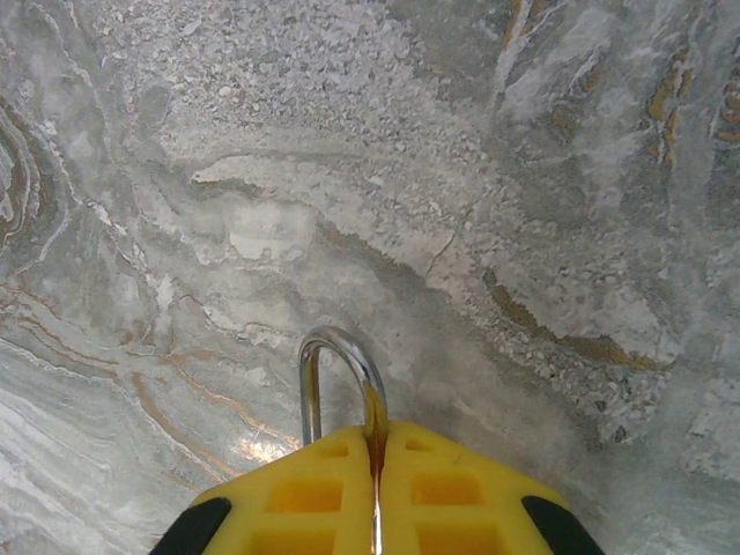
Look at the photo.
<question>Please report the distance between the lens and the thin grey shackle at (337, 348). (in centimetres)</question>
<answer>about 10.4 cm</answer>
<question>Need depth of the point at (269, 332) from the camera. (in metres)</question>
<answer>about 0.116 m</answer>
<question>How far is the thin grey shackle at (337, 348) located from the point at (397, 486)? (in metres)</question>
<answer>about 0.042 m</answer>
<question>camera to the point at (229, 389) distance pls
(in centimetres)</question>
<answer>about 12.1 cm</answer>
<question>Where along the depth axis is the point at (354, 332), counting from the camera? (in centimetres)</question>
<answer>about 10.9 cm</answer>
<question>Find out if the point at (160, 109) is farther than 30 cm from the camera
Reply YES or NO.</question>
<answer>NO</answer>
